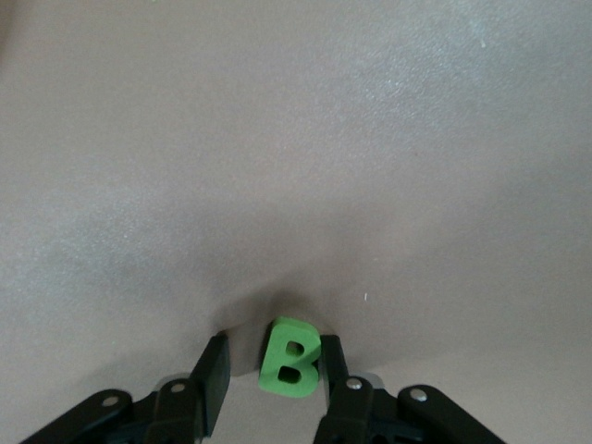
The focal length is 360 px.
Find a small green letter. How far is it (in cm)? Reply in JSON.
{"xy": [289, 374], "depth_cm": 15.5}
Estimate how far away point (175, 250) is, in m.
0.152
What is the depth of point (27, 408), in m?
0.165
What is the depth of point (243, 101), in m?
0.143
